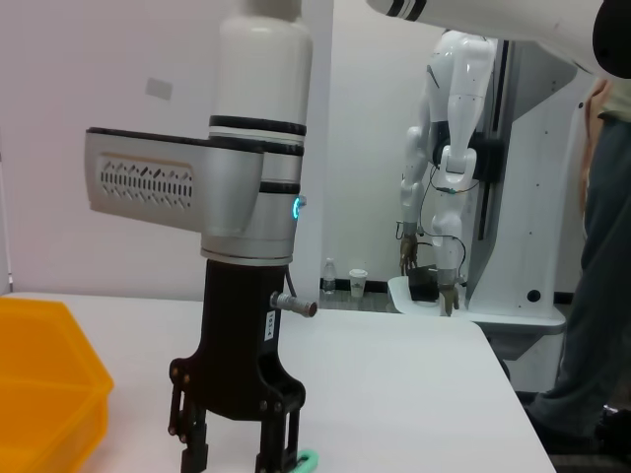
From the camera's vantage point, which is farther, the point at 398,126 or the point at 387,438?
the point at 398,126

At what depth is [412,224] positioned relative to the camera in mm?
2342

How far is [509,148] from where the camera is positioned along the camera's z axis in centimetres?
190.0

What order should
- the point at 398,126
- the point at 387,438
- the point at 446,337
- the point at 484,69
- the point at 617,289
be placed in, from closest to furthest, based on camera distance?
the point at 387,438 → the point at 446,337 → the point at 617,289 → the point at 484,69 → the point at 398,126

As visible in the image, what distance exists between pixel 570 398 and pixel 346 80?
1558 millimetres

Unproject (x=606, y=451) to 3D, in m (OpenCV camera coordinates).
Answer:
(0.813, 0.581, 1.649)

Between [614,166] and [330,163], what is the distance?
4.425 ft

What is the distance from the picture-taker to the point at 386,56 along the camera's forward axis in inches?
99.33

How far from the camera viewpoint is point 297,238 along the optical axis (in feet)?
2.457

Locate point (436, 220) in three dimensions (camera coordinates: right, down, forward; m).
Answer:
(0.385, -0.057, 1.805)

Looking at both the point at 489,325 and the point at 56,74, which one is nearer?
the point at 56,74

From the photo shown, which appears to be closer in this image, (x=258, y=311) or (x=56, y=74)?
(x=258, y=311)

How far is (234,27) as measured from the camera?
1.039ft

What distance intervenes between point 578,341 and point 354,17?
5.231 feet

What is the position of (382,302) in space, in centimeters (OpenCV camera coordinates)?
(34.5, 29.5, 280.0)

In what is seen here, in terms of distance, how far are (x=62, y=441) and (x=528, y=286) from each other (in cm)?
185.2

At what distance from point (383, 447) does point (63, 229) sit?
48.7 centimetres

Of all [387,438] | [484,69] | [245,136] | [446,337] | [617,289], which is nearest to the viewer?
[245,136]

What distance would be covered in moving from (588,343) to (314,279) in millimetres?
1074

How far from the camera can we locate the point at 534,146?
1.894m

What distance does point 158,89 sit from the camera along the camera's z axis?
70.5 centimetres

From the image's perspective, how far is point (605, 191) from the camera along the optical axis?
1519mm

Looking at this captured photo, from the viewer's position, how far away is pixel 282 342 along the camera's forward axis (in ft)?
2.137
